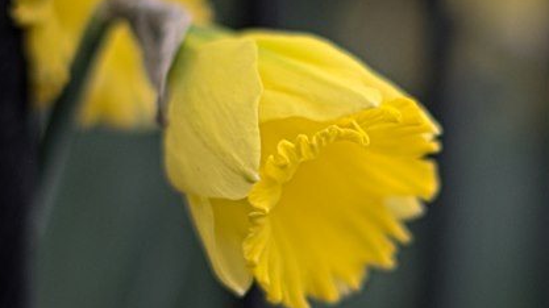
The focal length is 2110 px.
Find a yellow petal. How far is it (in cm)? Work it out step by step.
Pixel: (213, 119)
Edge pixels: (209, 196), (217, 38)
Size in the image = sqrt((217 - 209)**2 + (196 - 38)**2) = 158 px
True size ~ 2.8 cm
Distance = focal length * true size / size in the image = 2110 * 2.8 / 158 = 37.4 cm
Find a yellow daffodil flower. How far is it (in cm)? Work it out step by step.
Pixel: (295, 162)
Edge pixels: (187, 36), (387, 267)
Size in the image = sqrt((387 - 187)**2 + (267 - 36)**2) = 306 px
True size ~ 5.5 cm
Distance = focal length * true size / size in the image = 2110 * 5.5 / 306 = 37.9 cm
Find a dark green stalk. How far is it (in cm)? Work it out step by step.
Pixel: (69, 108)
Edge pixels: (40, 221), (100, 8)
Size in the image = sqrt((100 - 40)**2 + (221 - 8)**2) = 221 px
True size ~ 4.2 cm
Distance = focal length * true size / size in the image = 2110 * 4.2 / 221 = 40.1 cm
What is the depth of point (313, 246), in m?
0.401
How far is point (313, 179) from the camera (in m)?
0.404
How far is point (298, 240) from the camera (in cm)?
40.0
